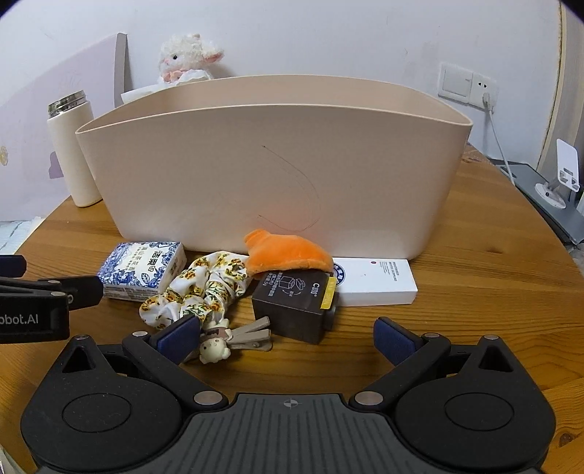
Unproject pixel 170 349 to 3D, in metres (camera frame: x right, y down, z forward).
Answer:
(-0.046, 0.036, 0.093)

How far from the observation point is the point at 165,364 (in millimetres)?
69

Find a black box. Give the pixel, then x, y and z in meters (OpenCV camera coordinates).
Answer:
[298, 303], at (0.003, 0.024, 0.134)

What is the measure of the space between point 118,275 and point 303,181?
0.138m

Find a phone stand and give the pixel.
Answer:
[555, 190]

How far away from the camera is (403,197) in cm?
14.3

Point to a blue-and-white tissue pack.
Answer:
(144, 270)

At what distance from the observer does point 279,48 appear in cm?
45.7

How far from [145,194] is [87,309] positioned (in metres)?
0.101

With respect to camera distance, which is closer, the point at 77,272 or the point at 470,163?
the point at 77,272

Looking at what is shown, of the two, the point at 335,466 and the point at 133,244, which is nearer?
the point at 335,466

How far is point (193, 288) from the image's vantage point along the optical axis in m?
0.154

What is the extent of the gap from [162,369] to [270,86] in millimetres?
299

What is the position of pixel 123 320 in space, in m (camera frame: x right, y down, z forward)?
(-0.115, 0.044, 0.157)

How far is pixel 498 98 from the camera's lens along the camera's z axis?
43.3 cm

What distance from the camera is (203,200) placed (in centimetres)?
15.7

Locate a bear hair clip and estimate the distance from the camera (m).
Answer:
(234, 337), 0.135 m

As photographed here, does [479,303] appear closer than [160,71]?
Yes

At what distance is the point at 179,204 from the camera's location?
16.0 cm

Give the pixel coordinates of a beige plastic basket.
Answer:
(270, 175)

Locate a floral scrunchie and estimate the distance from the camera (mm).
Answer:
(204, 288), 157 mm

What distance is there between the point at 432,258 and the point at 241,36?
579 millimetres

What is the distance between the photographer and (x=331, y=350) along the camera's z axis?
146mm
